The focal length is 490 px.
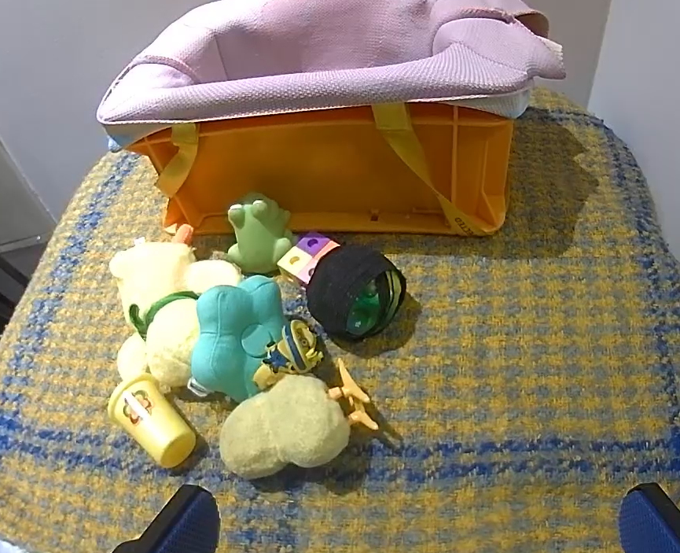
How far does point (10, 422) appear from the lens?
1.069ft

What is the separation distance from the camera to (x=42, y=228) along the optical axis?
1.135 m

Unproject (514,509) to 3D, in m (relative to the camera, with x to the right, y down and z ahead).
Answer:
(0.090, 0.122, 0.221)

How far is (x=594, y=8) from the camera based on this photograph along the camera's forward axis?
40.7 cm

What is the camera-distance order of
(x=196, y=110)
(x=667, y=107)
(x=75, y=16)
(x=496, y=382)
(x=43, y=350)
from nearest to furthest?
1. (x=496, y=382)
2. (x=196, y=110)
3. (x=43, y=350)
4. (x=667, y=107)
5. (x=75, y=16)

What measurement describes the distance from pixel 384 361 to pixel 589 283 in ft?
0.500

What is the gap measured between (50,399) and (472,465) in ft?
1.074

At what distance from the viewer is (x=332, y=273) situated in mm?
308

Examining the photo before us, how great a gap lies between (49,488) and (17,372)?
115mm

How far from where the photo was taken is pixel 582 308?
29.2 cm

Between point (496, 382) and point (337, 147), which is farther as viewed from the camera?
point (337, 147)

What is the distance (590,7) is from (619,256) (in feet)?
0.986

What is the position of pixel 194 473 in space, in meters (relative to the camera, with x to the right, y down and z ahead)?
(-0.099, 0.124, 0.288)

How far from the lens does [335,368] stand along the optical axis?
0.304 m

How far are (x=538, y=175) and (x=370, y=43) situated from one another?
193 mm

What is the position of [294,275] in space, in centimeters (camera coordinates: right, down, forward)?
(-3.4, -0.1, 36.2)

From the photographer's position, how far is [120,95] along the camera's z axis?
0.352 metres

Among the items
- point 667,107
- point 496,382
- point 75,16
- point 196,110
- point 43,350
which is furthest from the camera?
point 75,16

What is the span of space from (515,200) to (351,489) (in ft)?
0.836

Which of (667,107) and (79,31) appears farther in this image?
(79,31)

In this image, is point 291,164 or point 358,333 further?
point 291,164

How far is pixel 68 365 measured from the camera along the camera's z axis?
0.354m

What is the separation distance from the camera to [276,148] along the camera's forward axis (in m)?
0.362
